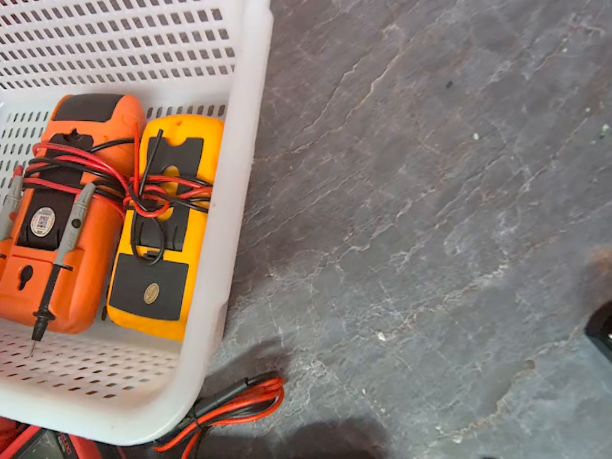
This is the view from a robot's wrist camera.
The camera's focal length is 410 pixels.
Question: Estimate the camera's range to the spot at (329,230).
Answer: 285 millimeters

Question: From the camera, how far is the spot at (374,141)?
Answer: 298 millimeters

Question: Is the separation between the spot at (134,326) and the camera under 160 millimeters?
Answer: No

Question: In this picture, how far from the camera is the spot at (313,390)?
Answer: 259 millimeters

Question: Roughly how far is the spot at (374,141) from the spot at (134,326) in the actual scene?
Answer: 199 millimeters

